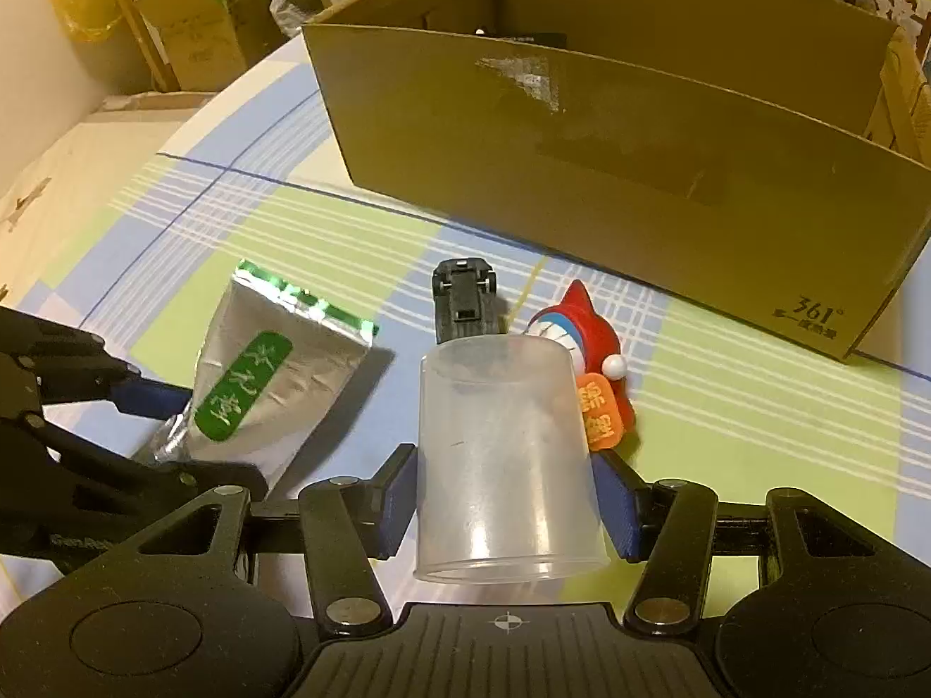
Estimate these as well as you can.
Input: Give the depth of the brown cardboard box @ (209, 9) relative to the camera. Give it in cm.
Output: 86.2 cm
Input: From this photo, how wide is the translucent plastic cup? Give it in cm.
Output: 4.4 cm
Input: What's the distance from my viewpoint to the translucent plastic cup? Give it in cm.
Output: 12.2 cm
